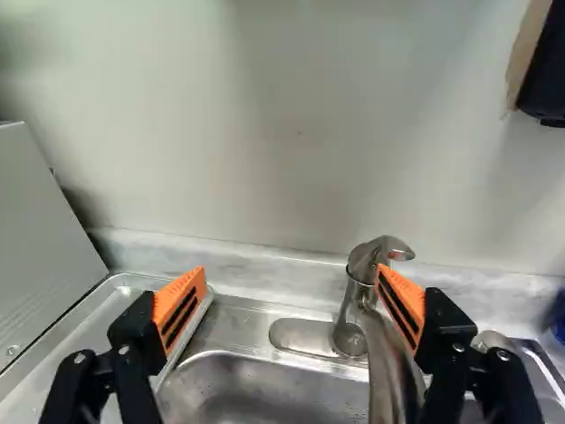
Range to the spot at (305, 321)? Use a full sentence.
The range from the camera to the spot at (305, 321) is 371 millimeters.
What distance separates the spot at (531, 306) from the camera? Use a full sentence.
From the viewpoint of this photo, the spot at (531, 306) is 326 millimeters away.
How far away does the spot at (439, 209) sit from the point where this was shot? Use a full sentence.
The depth of the spot at (439, 209) is 317 millimeters.
